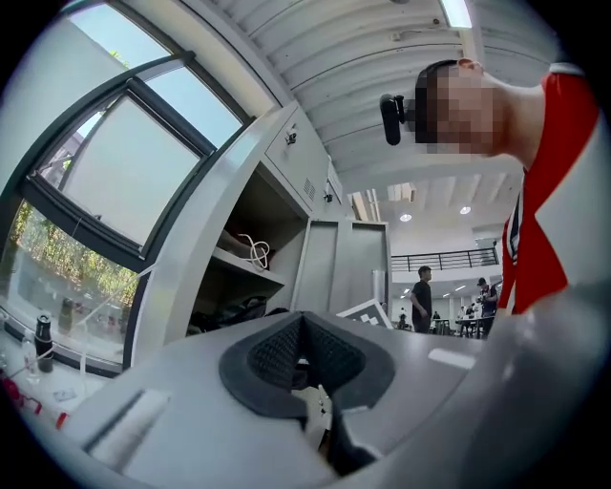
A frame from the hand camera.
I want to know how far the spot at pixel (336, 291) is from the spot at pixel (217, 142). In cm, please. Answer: approximately 129.5 cm
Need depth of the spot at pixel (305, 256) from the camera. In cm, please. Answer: approximately 42.4 cm
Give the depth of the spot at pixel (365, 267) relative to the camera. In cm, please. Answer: approximately 37.9 cm
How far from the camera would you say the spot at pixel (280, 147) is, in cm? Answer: approximately 36.0 cm
